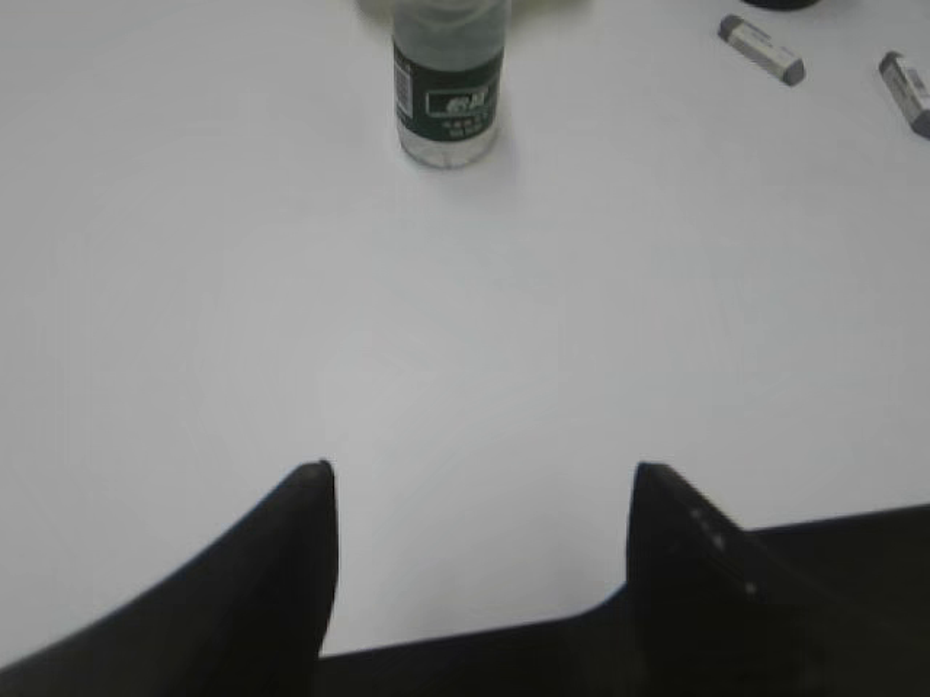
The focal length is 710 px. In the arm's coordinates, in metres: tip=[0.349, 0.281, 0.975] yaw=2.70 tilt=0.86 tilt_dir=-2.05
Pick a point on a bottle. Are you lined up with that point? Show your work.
Bottle: pixel (446, 39)
Going straight down, the gripper lands at: (448, 629)
Offset right in the picture ≈ -0.007 m
Offset up in the picture ≈ 0.250 m
Picture right, in the arm's axes = (cos(yaw), sin(yaw)) = (cos(2.70), sin(2.70)) = (-0.904, 0.427)
Picture up, in the arm's axes = (-sin(yaw), cos(yaw)) = (-0.427, -0.904)
Move = offset right × picture right + offset up × picture up = -0.007 × (-0.904, 0.427) + 0.250 × (-0.427, -0.904) = (-0.100, -0.229) m
Goal = tip + move = (0.349, 0.281) + (-0.100, -0.229) = (0.249, 0.052) m
Length of the move = √((-0.100)² + (-0.229)²) = 0.250 m
Lined up (within 0.02 m)? 0.250 ≥ 0.02, so no
